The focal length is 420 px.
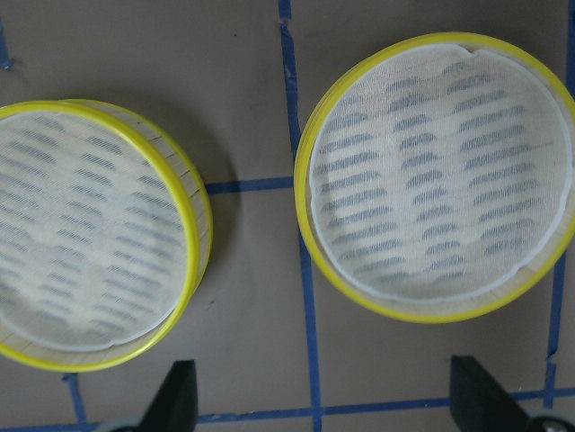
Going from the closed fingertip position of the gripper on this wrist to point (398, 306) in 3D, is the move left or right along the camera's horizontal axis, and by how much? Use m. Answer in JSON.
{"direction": "right", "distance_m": 0.079}

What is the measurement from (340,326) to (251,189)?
161mm

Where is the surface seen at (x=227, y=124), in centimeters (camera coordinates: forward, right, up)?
(36.4, -5.7, 7.7)

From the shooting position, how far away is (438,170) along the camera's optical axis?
0.349m

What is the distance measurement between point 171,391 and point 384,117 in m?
0.273

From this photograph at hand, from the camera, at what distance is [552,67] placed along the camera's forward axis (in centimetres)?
35.3

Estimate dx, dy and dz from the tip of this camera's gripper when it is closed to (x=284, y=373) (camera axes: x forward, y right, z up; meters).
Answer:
(0.260, -0.020, -0.101)

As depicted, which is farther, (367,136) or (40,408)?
(40,408)

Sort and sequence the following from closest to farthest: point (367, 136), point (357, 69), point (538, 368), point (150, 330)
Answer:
point (357, 69)
point (367, 136)
point (150, 330)
point (538, 368)

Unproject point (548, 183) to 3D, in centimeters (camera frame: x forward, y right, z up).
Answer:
(34.3, 21.1, 2.5)

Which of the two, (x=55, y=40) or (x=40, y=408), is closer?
(x=55, y=40)

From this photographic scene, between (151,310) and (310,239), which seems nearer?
(310,239)

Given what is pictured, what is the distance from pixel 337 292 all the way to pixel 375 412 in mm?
139

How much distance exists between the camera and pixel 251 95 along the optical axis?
1.175ft

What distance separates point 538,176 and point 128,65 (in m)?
0.357

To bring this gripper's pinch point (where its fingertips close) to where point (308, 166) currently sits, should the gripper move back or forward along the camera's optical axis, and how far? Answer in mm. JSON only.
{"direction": "forward", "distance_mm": 177}

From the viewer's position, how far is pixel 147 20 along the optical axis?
34.4cm

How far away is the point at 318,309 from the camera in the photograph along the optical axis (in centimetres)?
40.4

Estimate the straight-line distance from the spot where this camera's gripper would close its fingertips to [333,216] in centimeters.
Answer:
20.3

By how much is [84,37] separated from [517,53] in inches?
13.52

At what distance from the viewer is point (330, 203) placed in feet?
1.148

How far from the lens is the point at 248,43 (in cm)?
34.8

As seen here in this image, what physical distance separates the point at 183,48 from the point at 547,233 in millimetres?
341

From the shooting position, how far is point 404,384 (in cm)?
42.2

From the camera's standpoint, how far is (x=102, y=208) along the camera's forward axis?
0.352 m

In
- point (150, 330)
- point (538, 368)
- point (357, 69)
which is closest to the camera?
point (357, 69)

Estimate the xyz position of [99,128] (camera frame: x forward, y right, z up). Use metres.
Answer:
(0.330, -0.154, 0.067)
